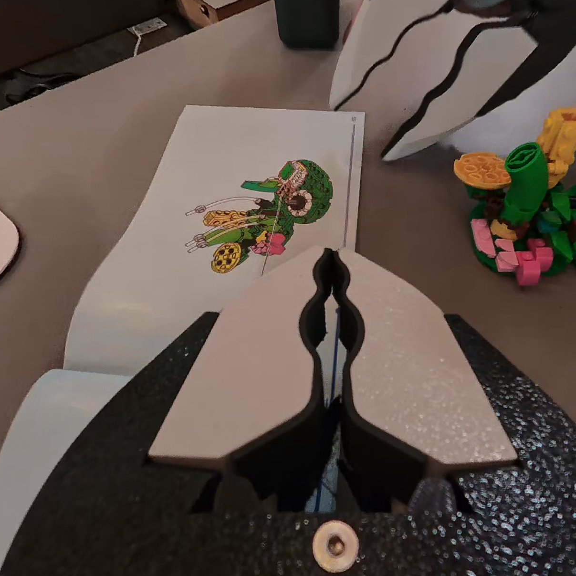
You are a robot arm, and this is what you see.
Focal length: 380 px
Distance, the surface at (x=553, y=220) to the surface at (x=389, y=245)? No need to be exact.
About 8 cm, straight-line.
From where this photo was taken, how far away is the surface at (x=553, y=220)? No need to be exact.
Roughly 16 cm from the viewpoint.
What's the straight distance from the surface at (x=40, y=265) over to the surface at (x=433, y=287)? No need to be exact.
It comes to 20 cm.
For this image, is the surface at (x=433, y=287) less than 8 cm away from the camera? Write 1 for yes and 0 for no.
0
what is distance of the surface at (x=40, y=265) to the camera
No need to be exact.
Looks like 22 cm.
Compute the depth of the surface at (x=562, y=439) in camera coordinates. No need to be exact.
It's 6 cm away.
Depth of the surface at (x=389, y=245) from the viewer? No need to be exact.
Its depth is about 20 cm.
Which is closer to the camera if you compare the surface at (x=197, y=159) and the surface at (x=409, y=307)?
The surface at (x=409, y=307) is nearer the lens.
